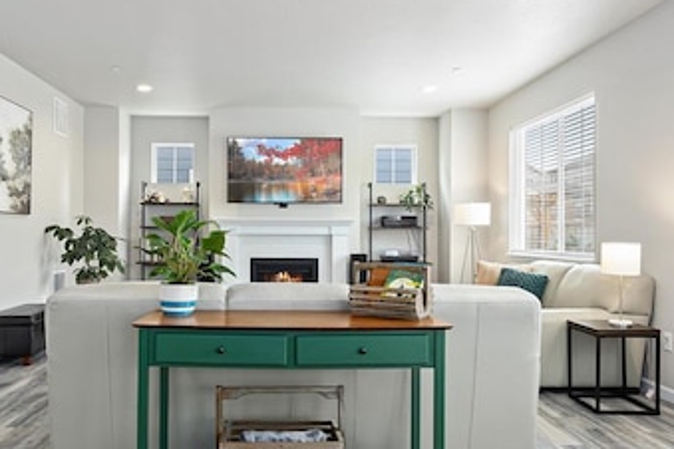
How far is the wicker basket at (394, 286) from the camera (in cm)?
232.0
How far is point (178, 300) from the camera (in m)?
2.289
